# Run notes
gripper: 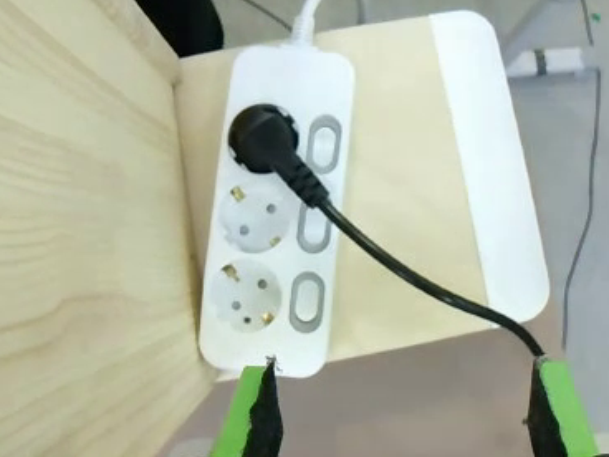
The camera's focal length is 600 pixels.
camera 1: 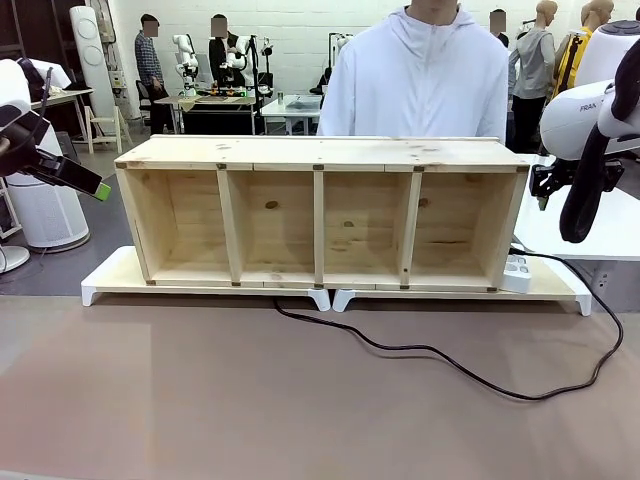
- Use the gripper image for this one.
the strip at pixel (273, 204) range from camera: 315 mm
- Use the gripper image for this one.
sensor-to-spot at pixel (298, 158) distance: 297 mm
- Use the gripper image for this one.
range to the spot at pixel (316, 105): 317 mm
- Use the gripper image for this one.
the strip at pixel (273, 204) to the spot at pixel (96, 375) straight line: 154 mm
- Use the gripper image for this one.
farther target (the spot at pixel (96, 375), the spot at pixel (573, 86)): The spot at pixel (573, 86)
